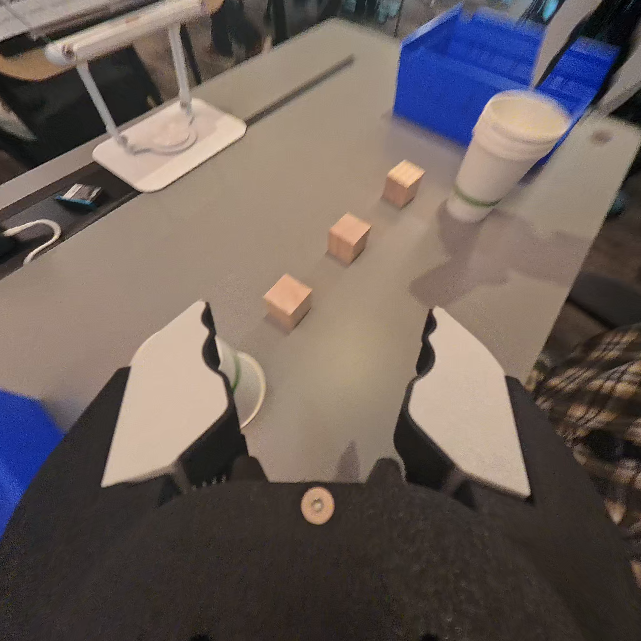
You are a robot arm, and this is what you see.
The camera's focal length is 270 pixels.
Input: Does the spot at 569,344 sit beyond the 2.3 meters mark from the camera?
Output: no
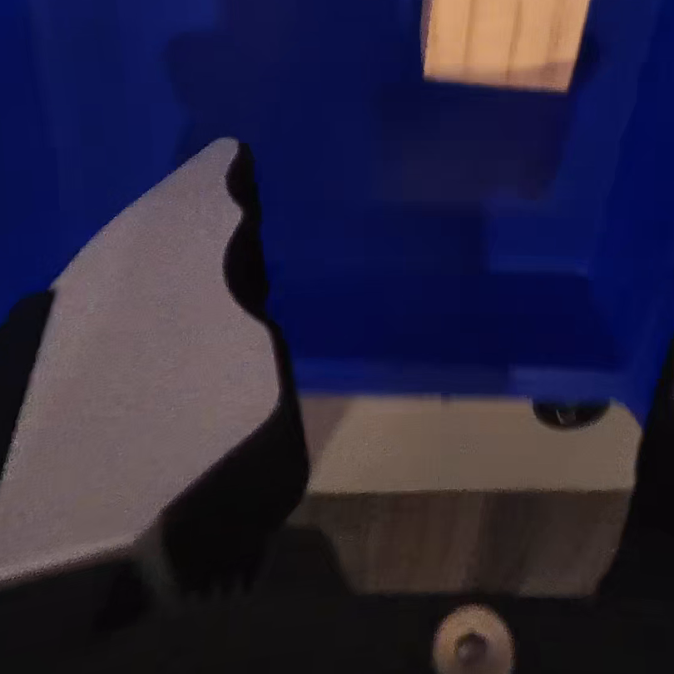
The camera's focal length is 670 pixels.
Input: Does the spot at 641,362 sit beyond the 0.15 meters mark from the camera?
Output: yes
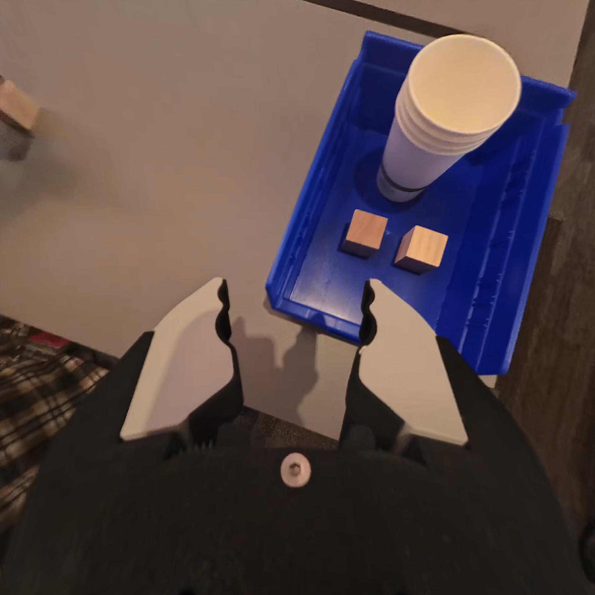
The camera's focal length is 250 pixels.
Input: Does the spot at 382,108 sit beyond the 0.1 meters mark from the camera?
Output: yes
